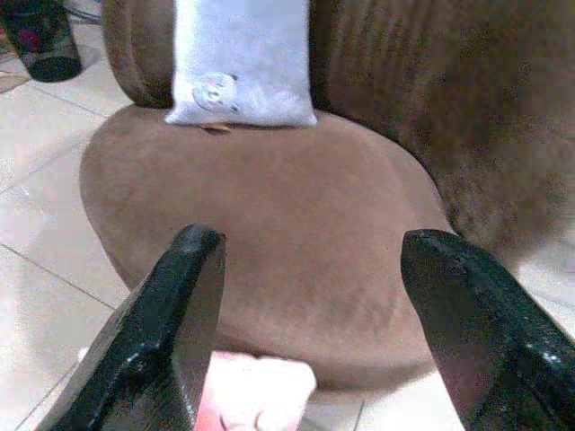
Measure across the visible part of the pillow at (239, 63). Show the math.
Physical span ≈ 23.5 cm
Opposite edges: (175, 63), (307, 63)
Span in the image = 307 - 175 = 132 px
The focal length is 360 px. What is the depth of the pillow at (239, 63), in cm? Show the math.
Distance from the camera = focal length * physical span / span in the image = 360 * 23.5 / 132 = 64.1 cm
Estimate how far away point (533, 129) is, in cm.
45.8
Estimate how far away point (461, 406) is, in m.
0.076
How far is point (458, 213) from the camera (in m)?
0.568
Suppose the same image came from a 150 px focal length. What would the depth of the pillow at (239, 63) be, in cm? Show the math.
Distance from the camera = focal length * physical span / span in the image = 150 * 23.5 / 132 = 26.7 cm
